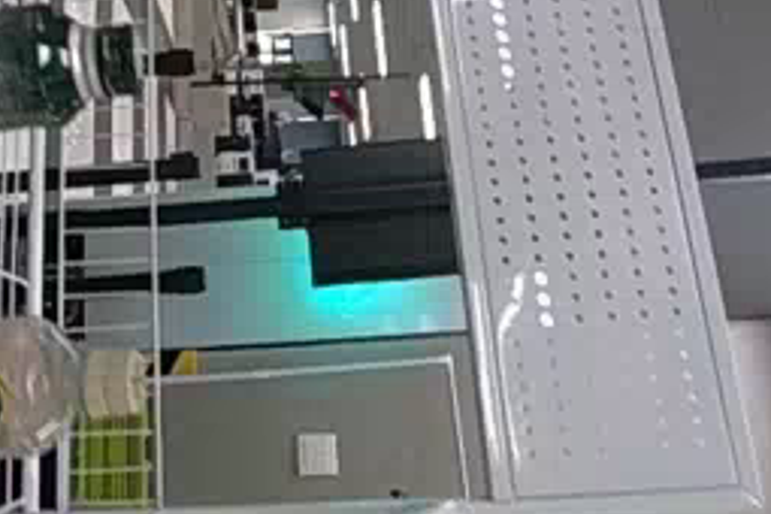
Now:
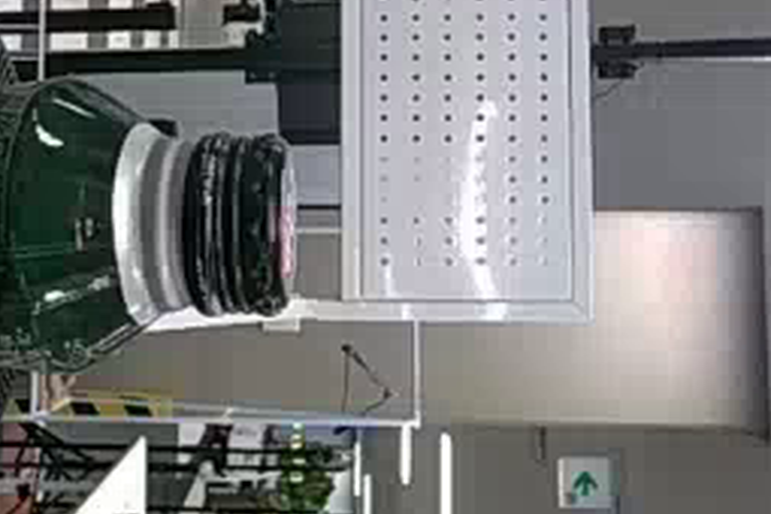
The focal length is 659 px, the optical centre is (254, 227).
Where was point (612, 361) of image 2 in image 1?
hidden
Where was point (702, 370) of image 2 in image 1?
[767, 490]
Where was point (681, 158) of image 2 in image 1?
hidden
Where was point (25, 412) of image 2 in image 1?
out of view
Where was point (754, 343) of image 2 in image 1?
out of view
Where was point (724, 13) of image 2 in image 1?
[715, 127]
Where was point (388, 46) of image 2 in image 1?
[505, 229]
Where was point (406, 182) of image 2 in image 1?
[544, 368]
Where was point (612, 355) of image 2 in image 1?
hidden
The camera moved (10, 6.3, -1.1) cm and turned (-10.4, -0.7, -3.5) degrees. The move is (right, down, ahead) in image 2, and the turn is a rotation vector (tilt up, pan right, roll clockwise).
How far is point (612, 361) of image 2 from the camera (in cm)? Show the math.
Same point in image 1: hidden, so can't triangulate
Depth ~ 207.0 cm
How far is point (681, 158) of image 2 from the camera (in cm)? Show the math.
Same point in image 1: hidden, so can't triangulate
Depth ~ 242.0 cm
